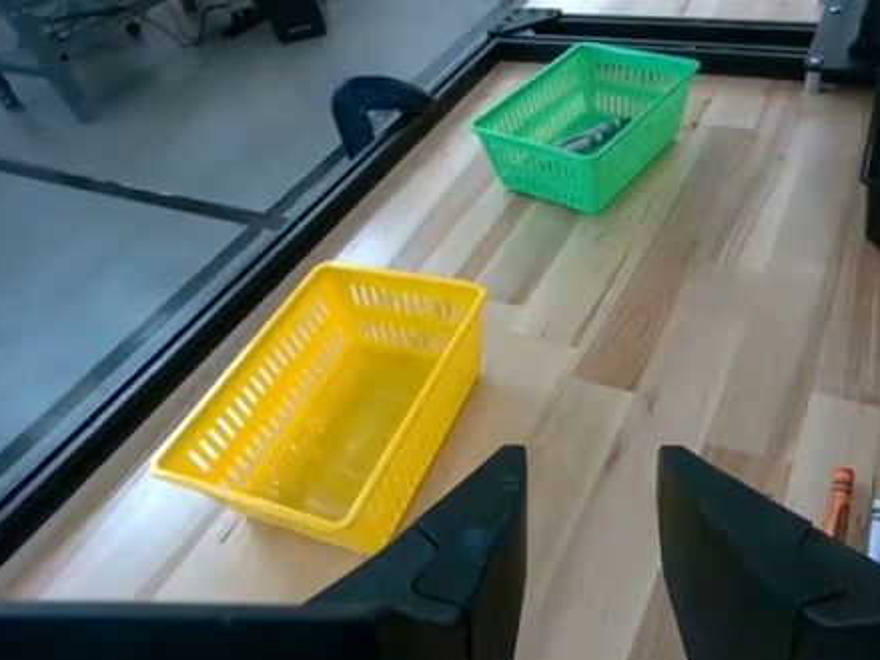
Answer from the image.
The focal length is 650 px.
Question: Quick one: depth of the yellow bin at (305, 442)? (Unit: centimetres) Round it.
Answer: The camera is 36 cm from the yellow bin.

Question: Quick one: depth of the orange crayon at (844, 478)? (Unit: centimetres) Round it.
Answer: The camera is 30 cm from the orange crayon at (844, 478).

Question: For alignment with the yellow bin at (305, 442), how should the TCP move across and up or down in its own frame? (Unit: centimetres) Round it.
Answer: The alignment correction needed for the yellow bin at (305, 442) in the gripper's frame is 14 cm left and 11 cm down.

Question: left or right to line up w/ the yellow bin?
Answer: Pretty sure it's left.

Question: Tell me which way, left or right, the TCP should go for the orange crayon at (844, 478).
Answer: Easy: right.

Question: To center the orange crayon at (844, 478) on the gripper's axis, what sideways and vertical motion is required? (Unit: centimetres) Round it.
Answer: In the tool frame, pointing the fingers straight at the orange crayon at (844, 478) calls for a shift of 13 cm right and 10 cm down.

